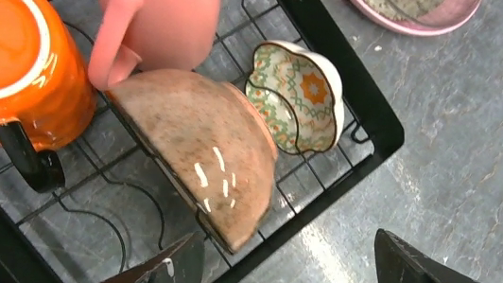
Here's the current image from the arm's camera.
Quick check: fingertips to the patterned bowl at <292, 86>, along the approach axis, how far?
[a] 37.6 cm [b] 20.1 cm
=> [b] 20.1 cm
Follow the gripper's pointing line: does it get within 5 cm of the pink mug at <162, 8>?
[a] Yes [b] No
=> [b] No
The dish rack at <55, 244>, left of the hand or right of it?
[a] left [b] right
=> [a] left
How far in front of the tool tip does the orange mug at <40, 103> sit along the gripper's axis, ignoring sideways offset?
[a] 8.7 cm [b] 3.0 cm [c] 5.1 cm
=> [a] 8.7 cm
Relative to the gripper, how far over to the left or right is the orange mug at <40, 103>?
[a] 13.7 cm right [b] 13.7 cm left
=> [b] 13.7 cm left
Does the ray from the fingers go within 4 cm of the patterned bowl at <292, 86>?
[a] Yes [b] No
=> [b] No
The dish rack at <55, 244> is how far from the camera?
[a] 73.6 cm [b] 45.9 cm [c] 28.6 cm
=> [c] 28.6 cm
